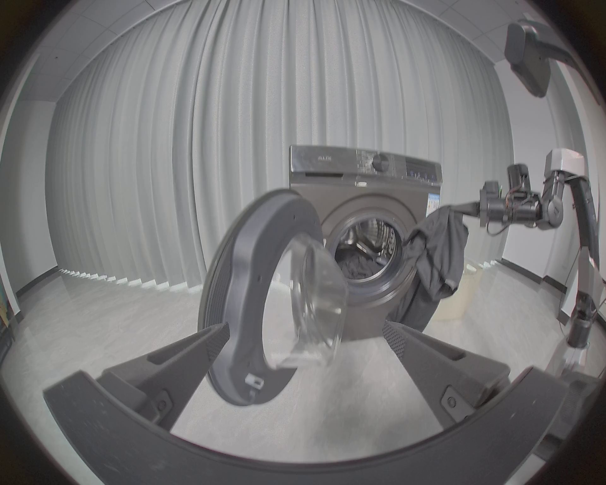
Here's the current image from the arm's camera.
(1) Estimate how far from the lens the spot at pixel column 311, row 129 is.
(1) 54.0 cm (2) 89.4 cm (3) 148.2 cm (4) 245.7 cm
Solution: 2
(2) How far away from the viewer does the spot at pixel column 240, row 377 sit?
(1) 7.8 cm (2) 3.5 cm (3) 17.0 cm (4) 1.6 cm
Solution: 3
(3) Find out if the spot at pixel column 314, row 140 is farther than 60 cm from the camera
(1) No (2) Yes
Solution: 2
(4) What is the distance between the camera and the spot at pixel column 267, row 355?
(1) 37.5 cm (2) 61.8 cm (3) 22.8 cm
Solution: 3
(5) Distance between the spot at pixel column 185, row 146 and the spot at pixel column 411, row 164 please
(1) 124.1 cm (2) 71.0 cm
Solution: 1
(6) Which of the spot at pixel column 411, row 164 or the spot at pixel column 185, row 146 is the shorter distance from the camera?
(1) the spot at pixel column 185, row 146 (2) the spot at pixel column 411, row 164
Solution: 2
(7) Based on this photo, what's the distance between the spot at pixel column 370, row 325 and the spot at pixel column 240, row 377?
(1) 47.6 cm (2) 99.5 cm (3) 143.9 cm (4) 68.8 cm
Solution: 4
